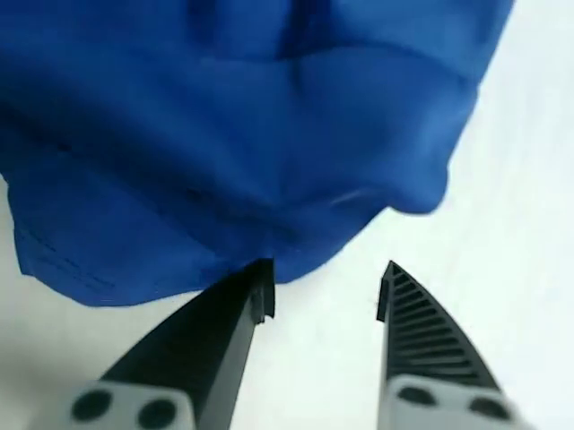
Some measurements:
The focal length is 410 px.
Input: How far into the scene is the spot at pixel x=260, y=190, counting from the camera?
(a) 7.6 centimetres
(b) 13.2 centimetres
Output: b
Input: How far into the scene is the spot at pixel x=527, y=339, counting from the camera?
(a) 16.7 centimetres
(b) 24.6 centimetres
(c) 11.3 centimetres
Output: a
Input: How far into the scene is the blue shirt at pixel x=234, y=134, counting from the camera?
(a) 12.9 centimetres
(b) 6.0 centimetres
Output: a
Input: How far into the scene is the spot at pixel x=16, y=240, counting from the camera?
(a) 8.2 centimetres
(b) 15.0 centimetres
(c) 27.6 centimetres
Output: b
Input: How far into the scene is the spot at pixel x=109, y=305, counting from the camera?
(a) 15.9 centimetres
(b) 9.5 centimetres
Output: a
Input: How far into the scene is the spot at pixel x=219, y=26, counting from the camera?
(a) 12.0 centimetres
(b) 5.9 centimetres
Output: a
